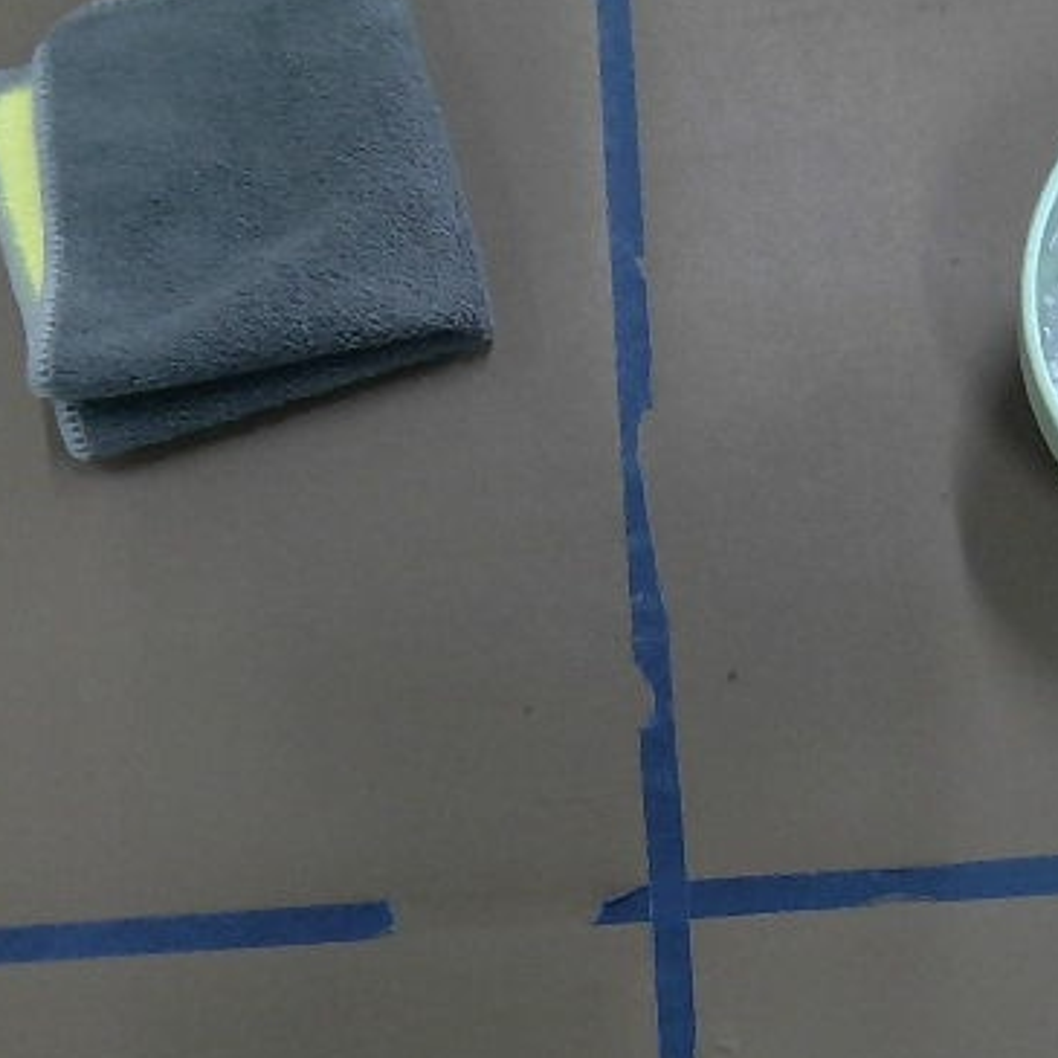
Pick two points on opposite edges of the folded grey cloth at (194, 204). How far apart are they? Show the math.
Actual span ≈ 12.7 cm
Edge pixels: (7, 258), (445, 134)
Span in the image = √((445 - 7)² + (258 - 134)²) = 455 px
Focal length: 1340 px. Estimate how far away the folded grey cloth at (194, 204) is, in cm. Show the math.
Depth = focal length × actual span / span in the image = 1340 × 12.7 / 455 = 37.4 cm
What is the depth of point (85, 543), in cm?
37.0
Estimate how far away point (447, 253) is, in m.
0.364
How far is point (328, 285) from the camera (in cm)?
35.7
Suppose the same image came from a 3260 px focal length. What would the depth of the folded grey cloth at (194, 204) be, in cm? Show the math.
Depth = focal length × actual span / span in the image = 3260 × 12.7 / 455 = 91.0 cm
